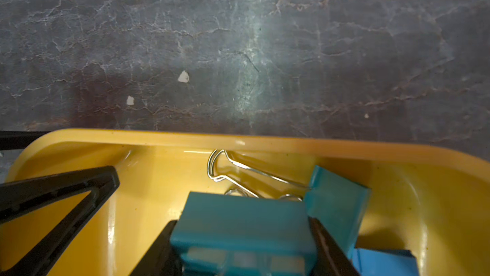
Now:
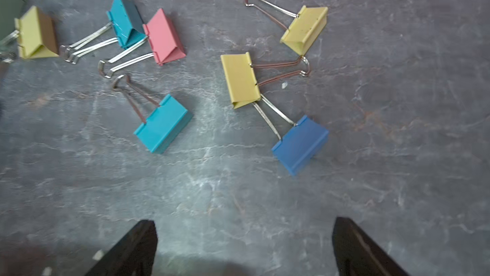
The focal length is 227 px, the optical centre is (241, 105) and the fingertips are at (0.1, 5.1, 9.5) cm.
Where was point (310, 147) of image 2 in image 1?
out of view
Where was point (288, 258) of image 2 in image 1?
[469, 45]
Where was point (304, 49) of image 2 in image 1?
out of view
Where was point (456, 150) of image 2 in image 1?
out of view
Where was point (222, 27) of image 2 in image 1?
out of view
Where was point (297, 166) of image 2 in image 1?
out of view
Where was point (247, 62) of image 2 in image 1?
out of view
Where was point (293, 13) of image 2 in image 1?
out of view
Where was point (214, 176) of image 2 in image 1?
out of view
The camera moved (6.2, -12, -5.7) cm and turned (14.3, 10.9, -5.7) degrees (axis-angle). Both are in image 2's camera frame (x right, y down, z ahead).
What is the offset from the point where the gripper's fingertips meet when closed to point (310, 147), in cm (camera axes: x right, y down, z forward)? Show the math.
Match in image 1: out of view, so can't triangulate
Depth by eye ≈ 21.5 cm
Right of the camera ≈ 6.6 cm
Down from the camera ≈ 3.7 cm
From the fingertips = (right, down, depth) − fingertips = (6.6, 3.7, 21.5) − (0.1, 5.1, 9.5) = (6.5, -1.4, 12.0) cm
Between the fingers? no
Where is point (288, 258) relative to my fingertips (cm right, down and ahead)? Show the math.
Match in image 1: (469, 45)
Lens distortion: small, but non-square pixels can throw off triangulation
Depth by eye ≈ 21.6 cm
Right of the camera ≈ 4.5 cm
Down from the camera ≈ 13.6 cm
From the fingertips = (right, down, depth) − fingertips = (4.5, 13.6, 21.6) − (0.1, 5.1, 9.5) = (4.4, 8.5, 12.1) cm
Between the fingers? no
